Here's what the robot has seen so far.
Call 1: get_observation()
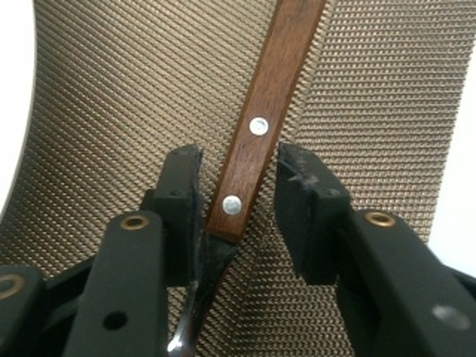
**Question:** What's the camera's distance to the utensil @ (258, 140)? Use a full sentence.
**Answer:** The distance between the camera and the utensil @ (258, 140) comes out to 3.9 inches.

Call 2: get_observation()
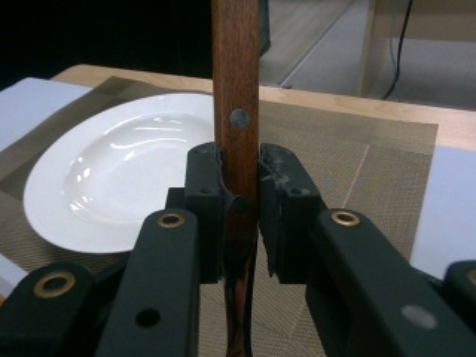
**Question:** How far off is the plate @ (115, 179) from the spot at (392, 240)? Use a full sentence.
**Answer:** The estimated distance from the plate @ (115, 179) to the spot at (392, 240) is 9.8 inches.

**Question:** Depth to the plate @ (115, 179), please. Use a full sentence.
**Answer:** Relative to the camera, the plate @ (115, 179) sits at a depth of 12.4 inches.

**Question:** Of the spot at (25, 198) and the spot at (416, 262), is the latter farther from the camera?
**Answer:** no

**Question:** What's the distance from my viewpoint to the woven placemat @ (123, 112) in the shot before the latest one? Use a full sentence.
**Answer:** Along the camera's viewing axis, the woven placemat @ (123, 112) in the shot before the latest one is 4.6 inches out.

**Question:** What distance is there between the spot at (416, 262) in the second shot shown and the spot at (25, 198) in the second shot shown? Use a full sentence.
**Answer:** Between the spot at (416, 262) in the second shot shown and the spot at (25, 198) in the second shot shown, the distance is 11.9 inches.

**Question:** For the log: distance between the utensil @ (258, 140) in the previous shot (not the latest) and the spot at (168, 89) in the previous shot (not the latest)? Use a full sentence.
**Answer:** The vector from the utensil @ (258, 140) in the previous shot (not the latest) to the spot at (168, 89) in the previous shot (not the latest) has a length of 1.7 inches.

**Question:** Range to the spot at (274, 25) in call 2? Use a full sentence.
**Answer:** In camera coordinates, the spot at (274, 25) in call 2 has a depth of 98.0 inches.

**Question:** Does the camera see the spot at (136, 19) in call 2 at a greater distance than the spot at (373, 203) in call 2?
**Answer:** yes

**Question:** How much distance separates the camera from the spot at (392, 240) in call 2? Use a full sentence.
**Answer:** The spot at (392, 240) in call 2 lies at roughly 9.4 inches from the camera.

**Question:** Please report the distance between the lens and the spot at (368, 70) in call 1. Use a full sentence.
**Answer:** The spot at (368, 70) in call 1 lies at roughly 4.9 inches from the camera.

